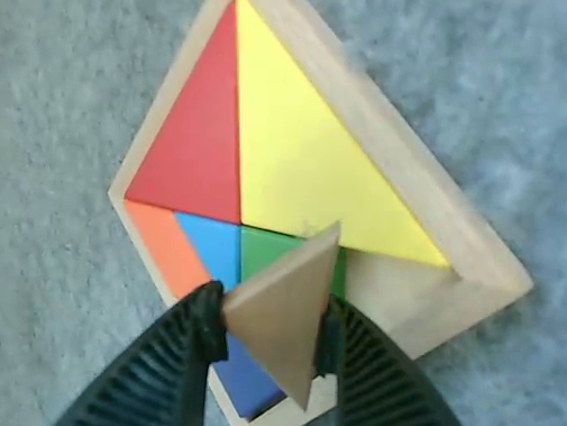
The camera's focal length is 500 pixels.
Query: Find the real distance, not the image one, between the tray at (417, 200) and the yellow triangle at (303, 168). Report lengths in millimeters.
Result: About 35mm, straight-line.
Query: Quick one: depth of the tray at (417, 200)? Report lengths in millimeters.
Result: Roughly 120mm.
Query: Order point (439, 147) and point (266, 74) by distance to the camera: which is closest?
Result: Point (439, 147) is closest.
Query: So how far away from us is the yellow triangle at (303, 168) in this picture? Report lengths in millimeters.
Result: About 140mm from the camera.
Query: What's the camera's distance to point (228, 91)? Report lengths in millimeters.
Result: Approximately 155mm.
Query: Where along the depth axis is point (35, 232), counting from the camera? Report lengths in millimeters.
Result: About 299mm from the camera.
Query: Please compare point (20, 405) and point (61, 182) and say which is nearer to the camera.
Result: Closer: point (61, 182)
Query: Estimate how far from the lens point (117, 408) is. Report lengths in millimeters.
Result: Around 86mm.
